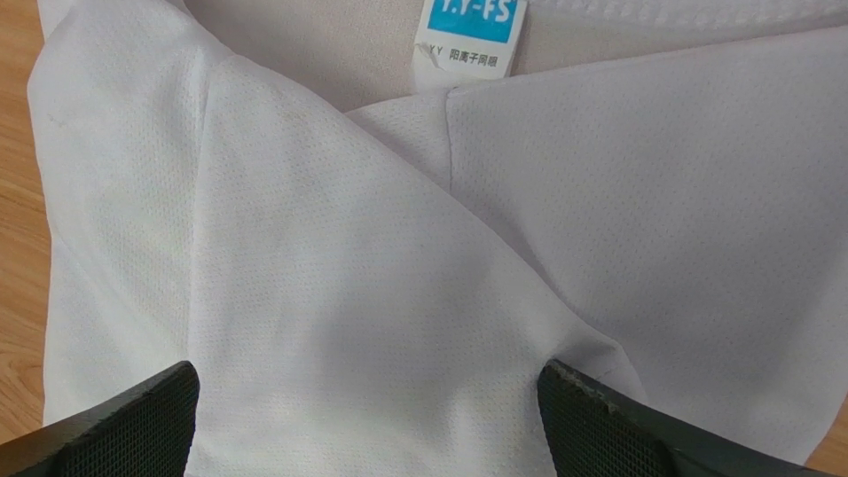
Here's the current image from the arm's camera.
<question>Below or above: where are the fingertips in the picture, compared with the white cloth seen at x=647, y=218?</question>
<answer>below</answer>
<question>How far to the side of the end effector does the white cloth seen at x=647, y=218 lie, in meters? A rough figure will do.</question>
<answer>right: 0.06 m</answer>
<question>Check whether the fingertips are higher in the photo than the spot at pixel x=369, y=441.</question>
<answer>yes</answer>
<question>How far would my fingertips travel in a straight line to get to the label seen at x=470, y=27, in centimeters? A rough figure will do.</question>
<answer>9 cm</answer>
